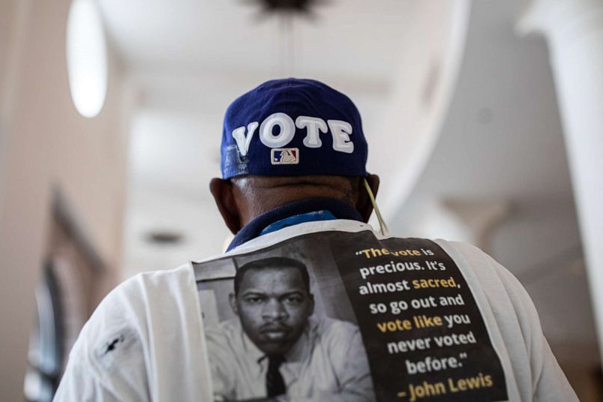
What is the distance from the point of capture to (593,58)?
384 centimetres

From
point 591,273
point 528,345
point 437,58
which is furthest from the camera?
point 437,58

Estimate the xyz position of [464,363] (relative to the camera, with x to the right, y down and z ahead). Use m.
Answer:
(0.26, 0.25, 1.04)

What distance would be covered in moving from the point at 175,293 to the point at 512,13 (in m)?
4.40

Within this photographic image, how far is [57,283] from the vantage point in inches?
326

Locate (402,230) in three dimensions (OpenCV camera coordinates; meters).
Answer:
(1.46, 0.43, 9.64)

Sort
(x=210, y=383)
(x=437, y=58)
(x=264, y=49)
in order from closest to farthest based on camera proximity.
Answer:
(x=210, y=383)
(x=437, y=58)
(x=264, y=49)

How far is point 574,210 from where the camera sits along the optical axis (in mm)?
8737

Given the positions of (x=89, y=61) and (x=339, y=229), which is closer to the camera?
(x=339, y=229)

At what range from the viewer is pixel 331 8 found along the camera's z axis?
28.1 feet

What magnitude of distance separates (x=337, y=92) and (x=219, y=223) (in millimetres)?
14531

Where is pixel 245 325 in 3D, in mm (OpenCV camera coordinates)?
(-83, 185, 992)

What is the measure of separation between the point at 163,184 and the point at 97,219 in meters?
4.95

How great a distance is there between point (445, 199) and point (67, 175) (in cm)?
441

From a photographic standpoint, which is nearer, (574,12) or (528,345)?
(528,345)

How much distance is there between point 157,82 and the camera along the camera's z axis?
1032 centimetres

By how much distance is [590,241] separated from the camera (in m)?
3.61

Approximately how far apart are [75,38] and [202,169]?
4.87 m

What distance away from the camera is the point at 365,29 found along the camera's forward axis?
29.7 feet

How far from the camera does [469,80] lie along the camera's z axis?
18.6 ft

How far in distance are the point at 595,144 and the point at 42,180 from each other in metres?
4.63

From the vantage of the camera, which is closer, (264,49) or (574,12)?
(574,12)

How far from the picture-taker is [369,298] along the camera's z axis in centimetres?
106
